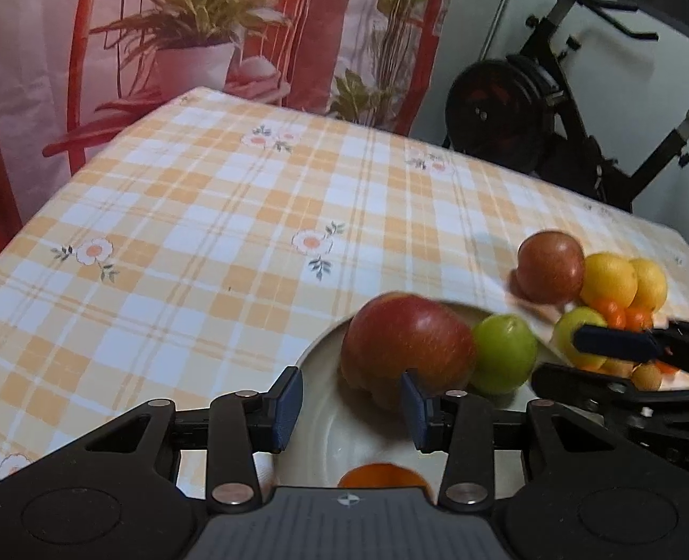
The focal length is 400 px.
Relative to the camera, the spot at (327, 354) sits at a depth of 20.7 centimetres.
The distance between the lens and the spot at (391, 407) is 18.7 centimetres.
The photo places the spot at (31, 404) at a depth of 16.2 centimetres.
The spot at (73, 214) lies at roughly 27.3 centimetres from the camera.
